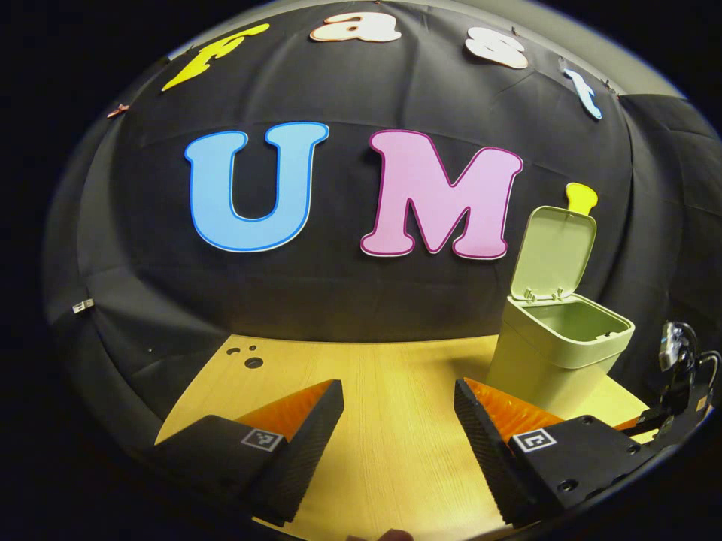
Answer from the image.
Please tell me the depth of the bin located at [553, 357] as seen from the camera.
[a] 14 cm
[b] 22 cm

[b]

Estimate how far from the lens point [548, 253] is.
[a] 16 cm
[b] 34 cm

[b]

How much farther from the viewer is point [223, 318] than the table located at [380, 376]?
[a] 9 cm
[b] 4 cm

[a]

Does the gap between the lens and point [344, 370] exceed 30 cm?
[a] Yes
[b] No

[a]

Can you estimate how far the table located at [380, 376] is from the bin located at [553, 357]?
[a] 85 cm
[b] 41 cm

[b]

